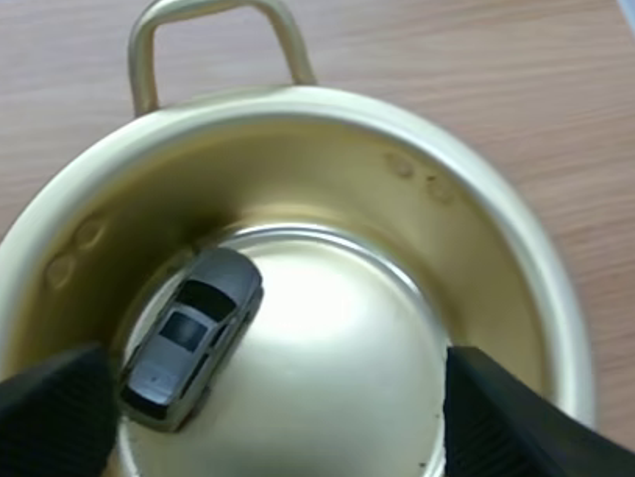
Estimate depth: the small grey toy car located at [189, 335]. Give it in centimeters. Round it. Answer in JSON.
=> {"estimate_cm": 21}
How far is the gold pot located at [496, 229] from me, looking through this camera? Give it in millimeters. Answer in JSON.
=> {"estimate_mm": 174}
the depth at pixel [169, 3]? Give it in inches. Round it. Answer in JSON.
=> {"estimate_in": 7}
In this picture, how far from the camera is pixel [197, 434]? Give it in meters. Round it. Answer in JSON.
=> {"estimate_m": 0.22}
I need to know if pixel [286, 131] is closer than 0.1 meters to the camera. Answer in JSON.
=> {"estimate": false}
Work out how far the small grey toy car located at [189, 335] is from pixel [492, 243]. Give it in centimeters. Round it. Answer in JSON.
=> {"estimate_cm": 11}
